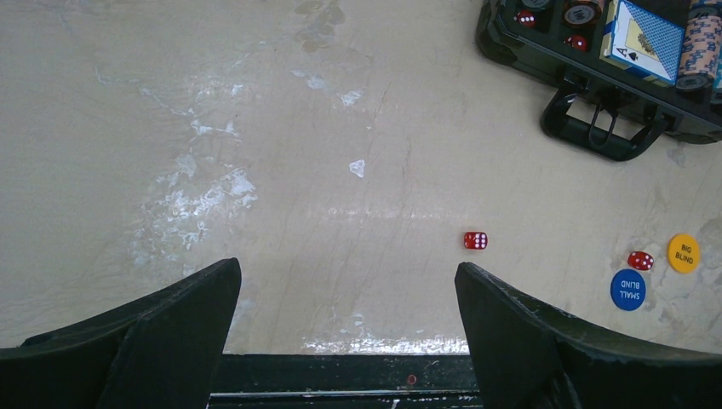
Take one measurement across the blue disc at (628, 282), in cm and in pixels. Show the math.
Actual span ~ 4.9 cm
Opposite edges: (628, 268), (628, 310)
Apparent span = 310 - 268 = 42 px
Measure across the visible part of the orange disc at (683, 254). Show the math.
Actual span ~ 4.9 cm
Opposite edges: (683, 233), (683, 273)
Apparent span = 273 - 233 = 40 px
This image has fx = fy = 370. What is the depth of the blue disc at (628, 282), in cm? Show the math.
Depth = focal length * actual span / apparent span = 370 * 4.9 / 42 = 43.2 cm
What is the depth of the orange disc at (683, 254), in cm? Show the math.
Depth = focal length * actual span / apparent span = 370 * 4.9 / 40 = 45.3 cm
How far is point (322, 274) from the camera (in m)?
0.348
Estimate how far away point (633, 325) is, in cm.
43.3
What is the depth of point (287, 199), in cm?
34.3
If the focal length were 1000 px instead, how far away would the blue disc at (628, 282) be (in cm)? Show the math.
Depth = focal length * actual span / apparent span = 1000 * 4.9 / 42 = 116.7 cm
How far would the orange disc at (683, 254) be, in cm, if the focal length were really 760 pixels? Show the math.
Depth = focal length * actual span / apparent span = 760 * 4.9 / 40 = 93.1 cm
